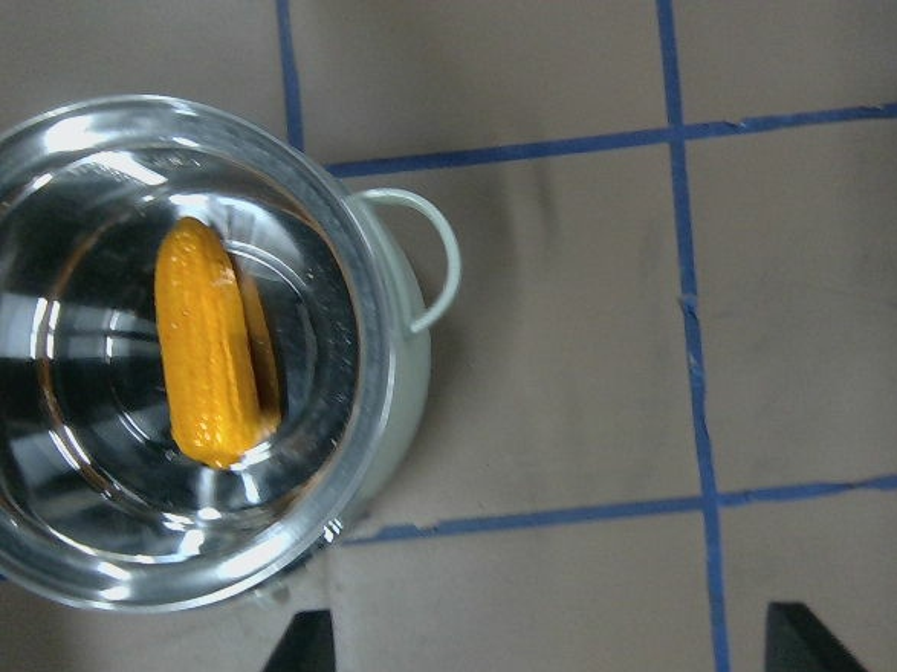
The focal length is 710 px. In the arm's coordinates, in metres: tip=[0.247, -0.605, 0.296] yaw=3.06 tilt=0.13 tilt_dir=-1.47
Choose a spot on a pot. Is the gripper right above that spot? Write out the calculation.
Pot: pixel (113, 523)
Spot straight below the gripper: (525, 474)
Gap right in the picture ≈ -0.217 m
Gap up in the picture ≈ -0.012 m
Picture right, in the arm's axes = (cos(yaw), sin(yaw)) = (cos(3.06), sin(3.06)) = (-0.997, 0.082)
Picture up, in the arm's axes = (-sin(yaw), cos(yaw)) = (-0.082, -0.997)
Move = gap right × picture right + gap up × picture up = -0.217 × (-0.997, 0.082) + (-0.012) × (-0.082, -0.997) = (0.217, -0.006) m
New position = tip + move = (0.247, -0.605) + (0.217, -0.006) = (0.464, -0.611) m
Distance to move = √(0.217² + (-0.006)²) = 0.217 m
Lined up (within 0.02 m)? 0.217 ≥ 0.02, so no
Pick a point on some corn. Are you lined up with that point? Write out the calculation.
Corn: pixel (219, 420)
Spot straight below the gripper: (525, 474)
Gap right in the picture ≈ -0.160 m
Gap up in the picture ≈ 0.041 m
Picture right, in the arm's axes = (cos(yaw), sin(yaw)) = (cos(3.06), sin(3.06)) = (-0.997, 0.082)
Picture up, in the arm's axes = (-sin(yaw), cos(yaw)) = (-0.082, -0.997)
Move = gap right × picture right + gap up × picture up = -0.160 × (-0.997, 0.082) + 0.041 × (-0.082, -0.997) = (0.156, -0.054) m
New position = tip + move = (0.247, -0.605) + (0.156, -0.054) = (0.403, -0.659) m
Distance to move = √(0.156² + (-0.054)²) = 0.165 m
Lined up (within 0.02 m)? 0.165 ≥ 0.02, so no
